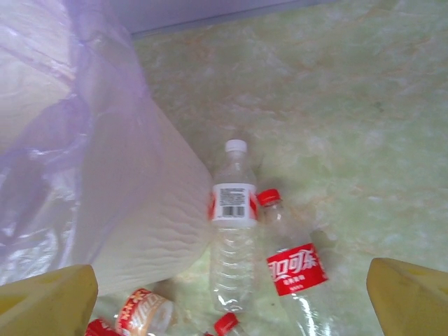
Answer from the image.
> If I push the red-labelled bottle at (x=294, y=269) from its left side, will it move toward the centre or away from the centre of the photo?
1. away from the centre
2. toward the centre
1
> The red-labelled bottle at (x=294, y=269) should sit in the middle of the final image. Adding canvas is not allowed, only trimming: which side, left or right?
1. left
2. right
1
